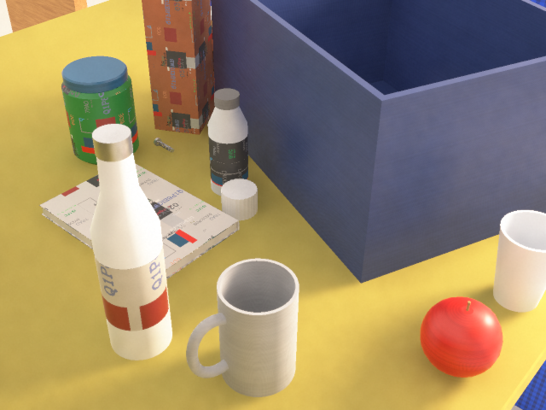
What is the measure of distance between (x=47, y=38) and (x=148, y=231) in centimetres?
81.5

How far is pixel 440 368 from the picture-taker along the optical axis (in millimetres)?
629

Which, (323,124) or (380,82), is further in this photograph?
(380,82)

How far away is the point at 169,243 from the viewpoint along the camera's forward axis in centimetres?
77.8

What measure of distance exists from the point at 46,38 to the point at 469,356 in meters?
0.980

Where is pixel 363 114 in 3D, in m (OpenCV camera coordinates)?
(0.085, -0.085, 0.653)

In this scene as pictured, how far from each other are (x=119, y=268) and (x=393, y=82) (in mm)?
659

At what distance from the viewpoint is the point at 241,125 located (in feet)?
2.710

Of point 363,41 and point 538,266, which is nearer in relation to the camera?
point 538,266

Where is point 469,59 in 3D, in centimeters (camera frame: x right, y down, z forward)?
(26.4, -19.5, 93.4)

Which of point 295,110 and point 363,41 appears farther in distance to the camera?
point 363,41

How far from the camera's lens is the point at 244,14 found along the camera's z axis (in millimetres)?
841

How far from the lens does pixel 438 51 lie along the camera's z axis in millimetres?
988

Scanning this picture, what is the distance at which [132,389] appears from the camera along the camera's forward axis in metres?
0.632

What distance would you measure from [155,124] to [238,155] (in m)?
0.211

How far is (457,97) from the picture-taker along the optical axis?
0.660 m

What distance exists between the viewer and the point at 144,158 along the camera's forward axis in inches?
37.18
